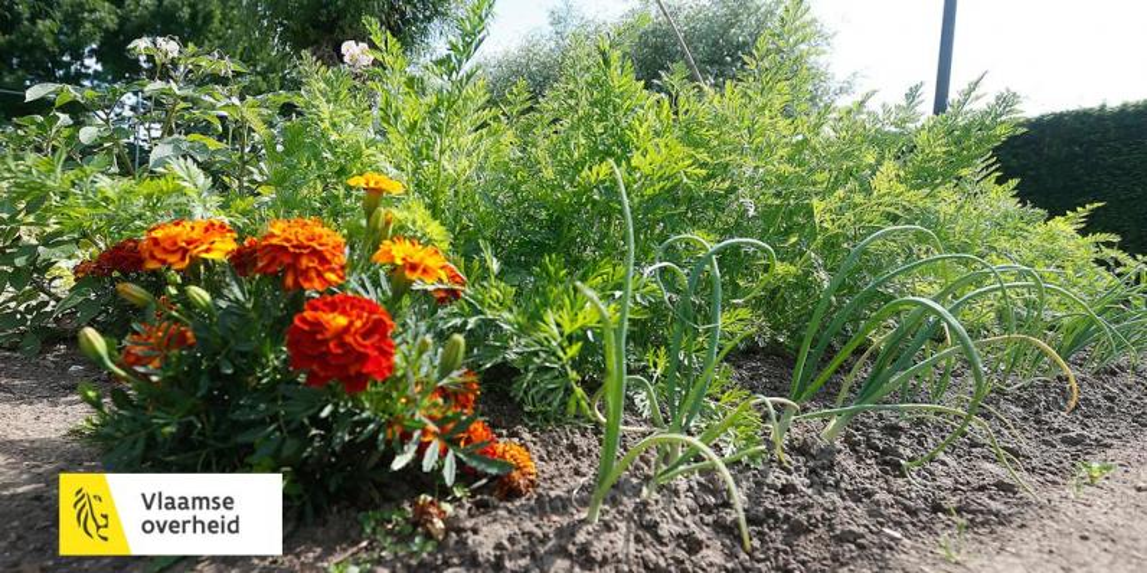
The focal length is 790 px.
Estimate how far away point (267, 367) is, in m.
0.500
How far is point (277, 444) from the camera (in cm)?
46.7
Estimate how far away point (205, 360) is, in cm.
49.6
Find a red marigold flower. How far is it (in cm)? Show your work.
Location: (342, 341)
Opposite edges: (287, 334), (394, 349)
Size in the image = √((394 - 287)² + (349 - 334)²) = 108 px
Physical size ≈ 6.0 cm
Depth = focal length · physical size / size in the image = 790 · 6.0 / 108 = 43.9 cm
